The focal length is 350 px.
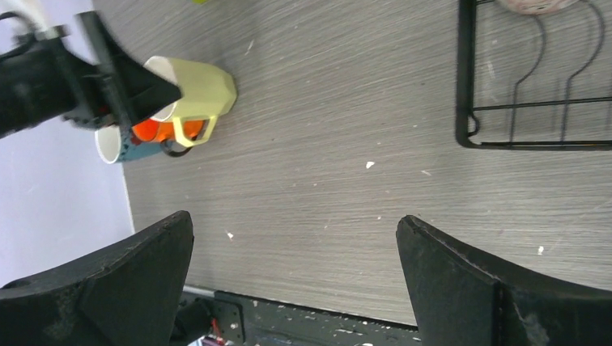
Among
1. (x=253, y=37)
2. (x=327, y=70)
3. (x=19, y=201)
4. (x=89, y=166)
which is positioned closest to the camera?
(x=327, y=70)

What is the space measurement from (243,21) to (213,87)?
0.106m

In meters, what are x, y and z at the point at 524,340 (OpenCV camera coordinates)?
(0.041, 0.032, 0.065)

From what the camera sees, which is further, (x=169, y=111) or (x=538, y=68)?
(x=169, y=111)

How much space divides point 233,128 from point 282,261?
0.212 meters

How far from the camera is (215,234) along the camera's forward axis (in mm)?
593

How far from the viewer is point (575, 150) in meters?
0.274

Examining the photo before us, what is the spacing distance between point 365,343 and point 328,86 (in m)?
0.326

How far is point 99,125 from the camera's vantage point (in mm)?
323

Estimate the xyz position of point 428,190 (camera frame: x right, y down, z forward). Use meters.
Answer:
(0.129, 0.019, 0.371)

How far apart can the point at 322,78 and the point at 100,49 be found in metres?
0.237

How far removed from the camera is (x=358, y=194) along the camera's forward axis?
1.383 ft

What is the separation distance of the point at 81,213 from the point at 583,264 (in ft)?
2.841

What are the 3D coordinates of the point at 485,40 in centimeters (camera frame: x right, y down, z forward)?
(16.3, -12.1, 32.2)

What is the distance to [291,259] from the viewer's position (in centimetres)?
49.8

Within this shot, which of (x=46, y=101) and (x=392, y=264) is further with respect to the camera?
(x=392, y=264)

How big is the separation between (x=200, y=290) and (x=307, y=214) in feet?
1.011

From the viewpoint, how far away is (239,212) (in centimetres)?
55.0

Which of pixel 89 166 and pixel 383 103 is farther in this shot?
pixel 89 166

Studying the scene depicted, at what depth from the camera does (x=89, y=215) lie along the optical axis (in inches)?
30.30

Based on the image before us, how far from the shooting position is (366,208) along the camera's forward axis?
41.7 centimetres

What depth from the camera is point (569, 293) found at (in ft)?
0.215

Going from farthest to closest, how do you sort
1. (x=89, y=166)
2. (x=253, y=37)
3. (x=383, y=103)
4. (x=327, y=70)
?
(x=89, y=166) → (x=253, y=37) → (x=327, y=70) → (x=383, y=103)
